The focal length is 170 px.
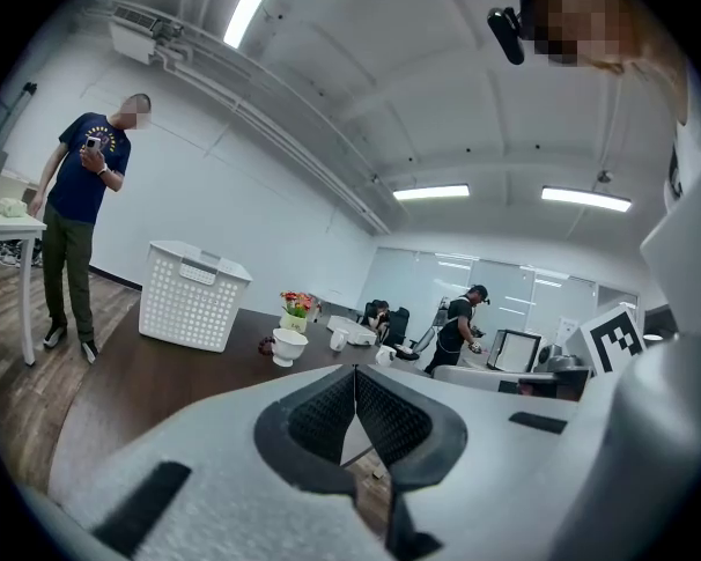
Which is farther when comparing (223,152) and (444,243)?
(444,243)

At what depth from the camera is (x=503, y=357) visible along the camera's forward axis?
134.9 centimetres

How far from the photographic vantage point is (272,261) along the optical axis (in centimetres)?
284.1

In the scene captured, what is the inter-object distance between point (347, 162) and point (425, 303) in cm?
318.6

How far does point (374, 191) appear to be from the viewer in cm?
373.9

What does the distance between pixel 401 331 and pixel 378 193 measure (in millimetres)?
3057

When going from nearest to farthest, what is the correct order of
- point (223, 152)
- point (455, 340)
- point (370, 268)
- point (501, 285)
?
point (455, 340) → point (223, 152) → point (501, 285) → point (370, 268)

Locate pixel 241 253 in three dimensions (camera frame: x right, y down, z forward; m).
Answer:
(-1.709, -0.415, 2.457)

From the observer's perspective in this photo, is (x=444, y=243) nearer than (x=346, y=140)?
No

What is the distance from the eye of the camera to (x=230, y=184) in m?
2.12

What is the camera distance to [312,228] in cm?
325.8

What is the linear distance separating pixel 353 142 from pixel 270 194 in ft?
6.00

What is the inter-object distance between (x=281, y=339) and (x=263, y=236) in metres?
2.68

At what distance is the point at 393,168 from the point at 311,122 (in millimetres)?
1807

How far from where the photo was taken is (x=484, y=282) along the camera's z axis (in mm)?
2509

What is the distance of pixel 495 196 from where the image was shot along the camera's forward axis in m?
2.50

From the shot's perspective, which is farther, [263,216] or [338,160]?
[338,160]

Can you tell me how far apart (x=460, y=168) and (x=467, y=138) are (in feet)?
1.63

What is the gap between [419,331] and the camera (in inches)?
118.52

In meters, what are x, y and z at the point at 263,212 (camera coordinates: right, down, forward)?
(-1.422, -1.111, 2.561)

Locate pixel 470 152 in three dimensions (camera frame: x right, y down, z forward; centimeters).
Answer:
(194.6, -209.5, 211.0)

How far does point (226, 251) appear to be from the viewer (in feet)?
7.52

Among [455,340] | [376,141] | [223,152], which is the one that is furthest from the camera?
[376,141]
